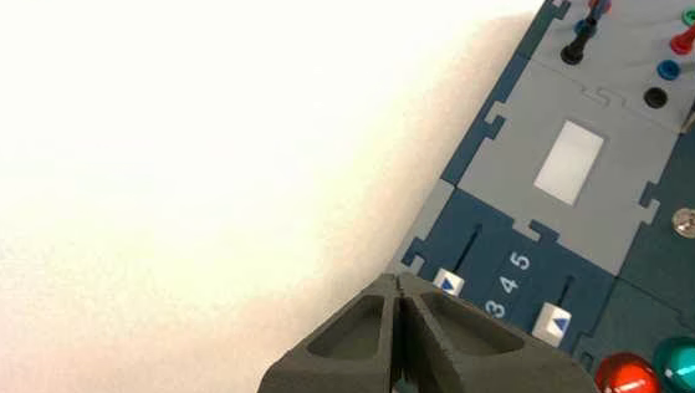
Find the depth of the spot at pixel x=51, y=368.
353 millimeters
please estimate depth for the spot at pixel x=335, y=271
373 millimeters
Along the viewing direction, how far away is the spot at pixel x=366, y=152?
402 millimeters
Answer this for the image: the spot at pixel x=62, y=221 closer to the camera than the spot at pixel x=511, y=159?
No
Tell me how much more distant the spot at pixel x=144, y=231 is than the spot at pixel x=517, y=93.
55 millimeters
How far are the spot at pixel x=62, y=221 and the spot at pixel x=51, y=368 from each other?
100 millimeters
